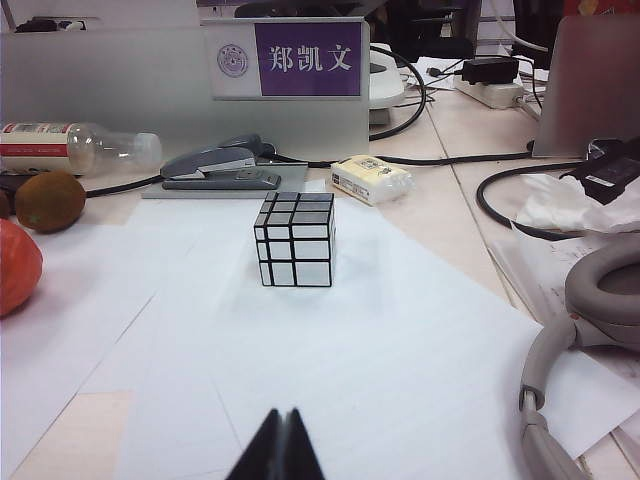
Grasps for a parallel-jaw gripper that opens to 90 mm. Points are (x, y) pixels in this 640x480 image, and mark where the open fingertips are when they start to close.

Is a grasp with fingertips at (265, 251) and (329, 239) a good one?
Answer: No

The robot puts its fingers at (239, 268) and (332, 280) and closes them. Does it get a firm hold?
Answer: No

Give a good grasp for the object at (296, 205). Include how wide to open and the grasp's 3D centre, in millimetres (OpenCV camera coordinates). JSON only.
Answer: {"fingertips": [[252, 238], [347, 239]], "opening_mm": 79, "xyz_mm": [-22, 0, 375]}

